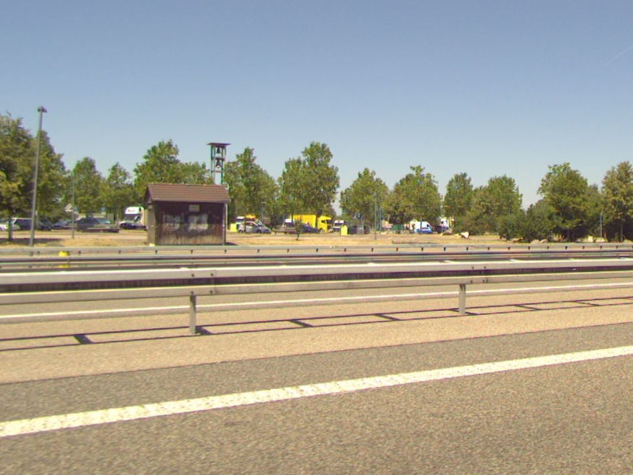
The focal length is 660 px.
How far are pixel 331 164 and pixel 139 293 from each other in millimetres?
66156

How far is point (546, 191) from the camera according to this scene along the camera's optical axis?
7036 cm

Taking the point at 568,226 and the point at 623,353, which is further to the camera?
the point at 568,226

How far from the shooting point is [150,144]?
6677 cm

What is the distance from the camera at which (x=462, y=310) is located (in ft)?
32.4

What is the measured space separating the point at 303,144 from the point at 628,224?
3537 cm

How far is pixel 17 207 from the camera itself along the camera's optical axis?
39592 millimetres

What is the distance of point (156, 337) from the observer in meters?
7.94

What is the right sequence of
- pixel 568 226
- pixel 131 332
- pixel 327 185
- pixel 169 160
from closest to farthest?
1. pixel 131 332
2. pixel 568 226
3. pixel 169 160
4. pixel 327 185

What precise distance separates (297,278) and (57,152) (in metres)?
60.3

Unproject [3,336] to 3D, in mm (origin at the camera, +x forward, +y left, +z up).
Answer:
(8121, 3541, -1082)

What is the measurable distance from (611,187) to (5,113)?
4993 cm

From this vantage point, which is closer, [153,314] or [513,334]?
[513,334]

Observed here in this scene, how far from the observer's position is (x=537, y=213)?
54.6 metres

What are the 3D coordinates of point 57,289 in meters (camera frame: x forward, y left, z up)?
(7.31, 2.67, -0.52)

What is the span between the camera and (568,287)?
44.4ft

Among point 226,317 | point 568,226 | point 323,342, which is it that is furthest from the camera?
point 568,226

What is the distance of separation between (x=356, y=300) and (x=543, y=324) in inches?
138

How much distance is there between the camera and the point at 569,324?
8552 mm

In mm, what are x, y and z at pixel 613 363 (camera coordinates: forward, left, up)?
(6476, -3025, -1233)

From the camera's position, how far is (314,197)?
74600 millimetres

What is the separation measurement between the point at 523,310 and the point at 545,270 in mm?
711

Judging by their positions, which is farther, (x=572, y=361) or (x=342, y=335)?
(x=342, y=335)
